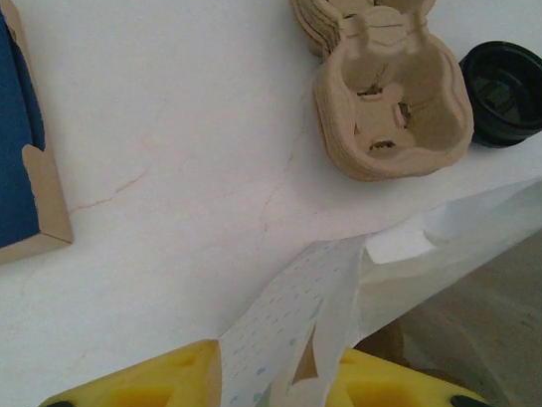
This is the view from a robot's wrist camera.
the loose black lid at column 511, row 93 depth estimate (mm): 359
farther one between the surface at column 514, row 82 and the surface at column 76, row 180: surface at column 514, row 82
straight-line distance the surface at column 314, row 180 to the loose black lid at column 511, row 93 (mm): 196
